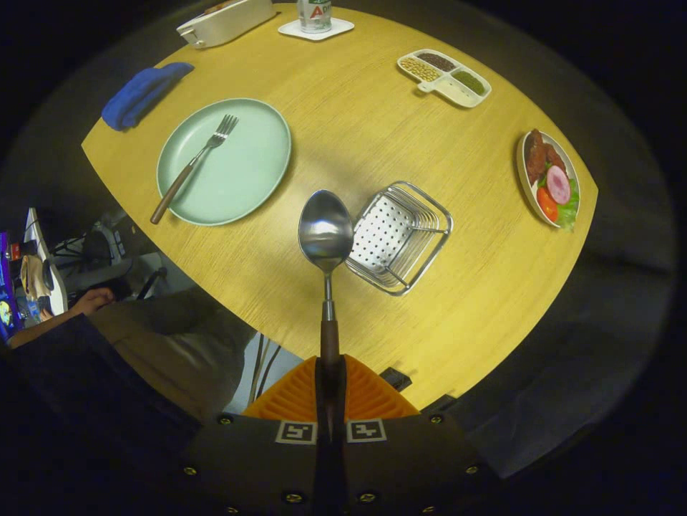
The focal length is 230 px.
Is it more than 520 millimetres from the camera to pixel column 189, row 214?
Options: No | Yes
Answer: No
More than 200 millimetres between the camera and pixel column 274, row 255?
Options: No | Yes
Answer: Yes
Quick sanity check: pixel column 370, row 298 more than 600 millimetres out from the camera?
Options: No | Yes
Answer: No
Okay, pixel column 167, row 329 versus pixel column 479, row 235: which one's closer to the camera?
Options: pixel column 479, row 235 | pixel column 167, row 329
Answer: pixel column 479, row 235
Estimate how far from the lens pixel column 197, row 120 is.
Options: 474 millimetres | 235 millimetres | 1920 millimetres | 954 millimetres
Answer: 235 millimetres
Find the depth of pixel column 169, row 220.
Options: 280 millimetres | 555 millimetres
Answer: 280 millimetres
